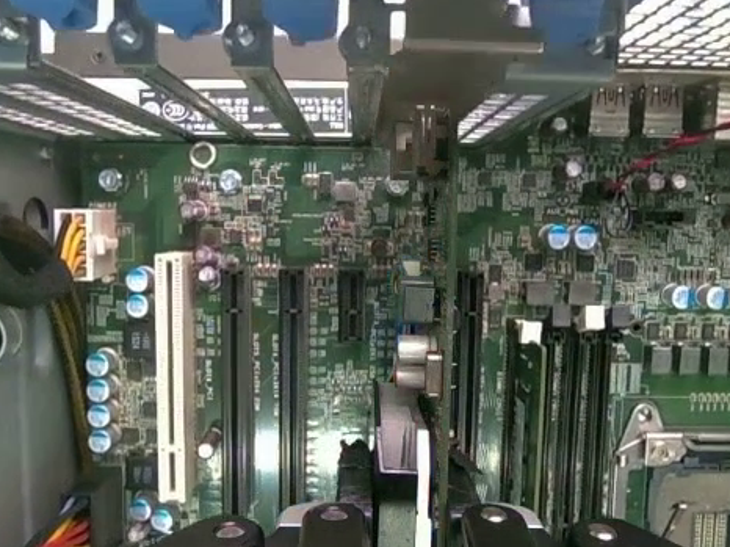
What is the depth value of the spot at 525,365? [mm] 204 mm
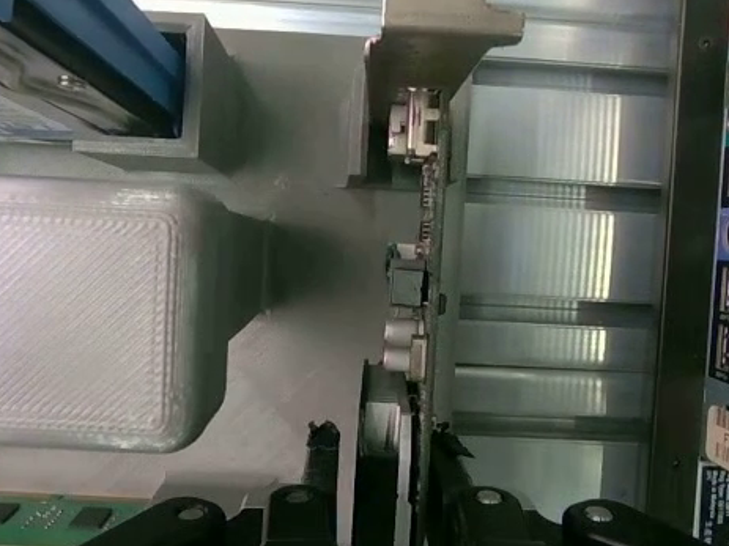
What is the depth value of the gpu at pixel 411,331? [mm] 135 mm
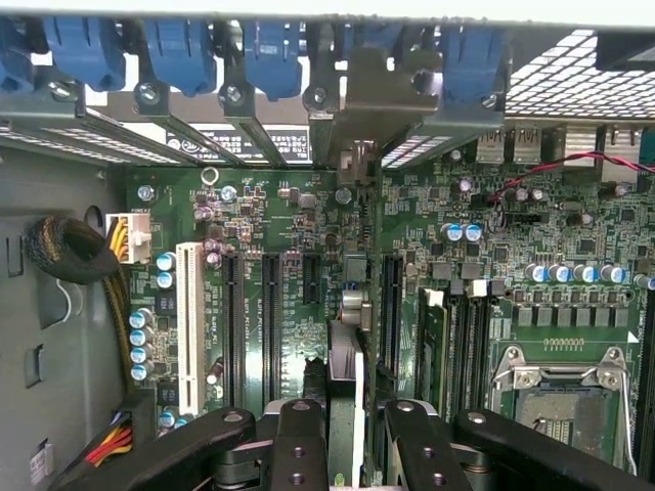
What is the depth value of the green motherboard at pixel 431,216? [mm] 208 mm
